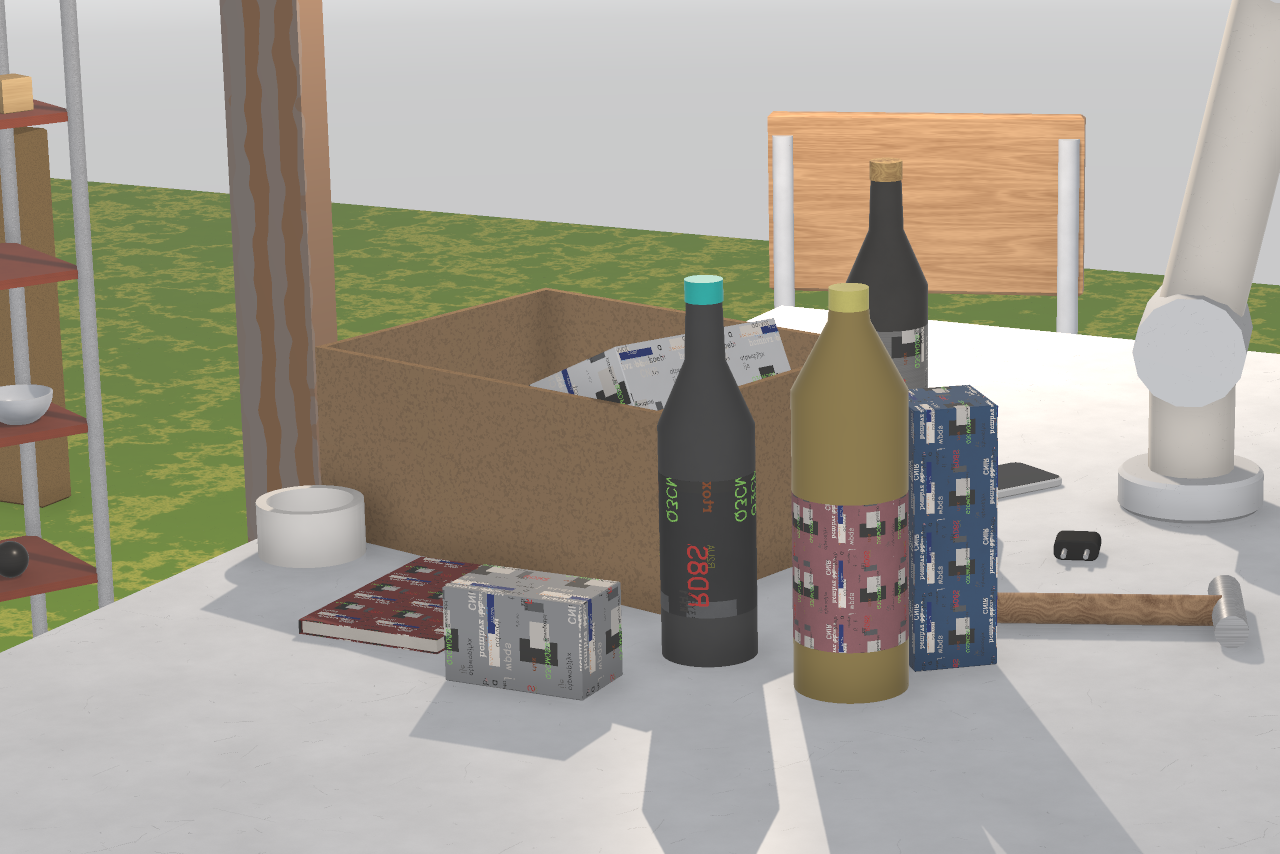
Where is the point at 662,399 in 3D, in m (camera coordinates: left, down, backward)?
(-0.019, -0.023, -2.821)

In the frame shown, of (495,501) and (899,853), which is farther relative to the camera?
(495,501)

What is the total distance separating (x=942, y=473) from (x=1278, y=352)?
14.148 feet

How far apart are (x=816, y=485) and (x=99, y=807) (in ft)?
1.884

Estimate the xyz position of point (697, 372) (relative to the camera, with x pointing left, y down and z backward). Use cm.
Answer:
(-4.4, -4.2, -260.2)

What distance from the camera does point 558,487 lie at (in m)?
2.822

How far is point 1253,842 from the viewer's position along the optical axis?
7.427 ft

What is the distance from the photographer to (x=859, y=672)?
2.545 meters

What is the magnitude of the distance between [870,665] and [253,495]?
1818 millimetres

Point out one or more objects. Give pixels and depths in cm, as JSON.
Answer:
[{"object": "bottle", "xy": [707, 498], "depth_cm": 260.6}]

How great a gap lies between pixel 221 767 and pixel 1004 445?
3.520 feet

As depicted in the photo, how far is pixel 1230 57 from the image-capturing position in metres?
2.920

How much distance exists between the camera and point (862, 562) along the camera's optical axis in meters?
2.523

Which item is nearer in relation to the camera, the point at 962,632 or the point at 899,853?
the point at 899,853

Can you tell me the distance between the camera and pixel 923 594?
2604 millimetres

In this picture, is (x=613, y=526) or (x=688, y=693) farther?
(x=613, y=526)

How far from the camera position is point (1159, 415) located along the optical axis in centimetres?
301.2

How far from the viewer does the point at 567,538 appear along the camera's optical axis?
2.827 meters
